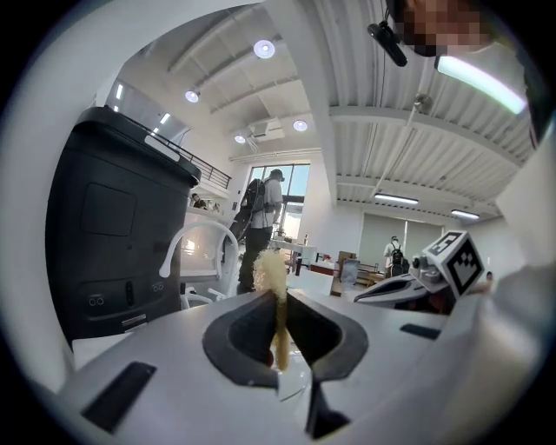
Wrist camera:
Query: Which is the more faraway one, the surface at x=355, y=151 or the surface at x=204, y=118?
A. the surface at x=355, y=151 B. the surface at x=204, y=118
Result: B. the surface at x=204, y=118
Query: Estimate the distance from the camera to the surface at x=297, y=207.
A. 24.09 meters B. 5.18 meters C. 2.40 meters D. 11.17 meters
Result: B. 5.18 meters
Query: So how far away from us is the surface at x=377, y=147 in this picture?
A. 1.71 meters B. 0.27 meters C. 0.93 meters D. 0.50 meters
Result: A. 1.71 meters
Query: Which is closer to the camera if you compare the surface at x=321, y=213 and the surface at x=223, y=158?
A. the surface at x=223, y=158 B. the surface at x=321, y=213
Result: B. the surface at x=321, y=213
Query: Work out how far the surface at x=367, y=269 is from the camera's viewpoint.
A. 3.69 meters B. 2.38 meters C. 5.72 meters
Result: A. 3.69 meters
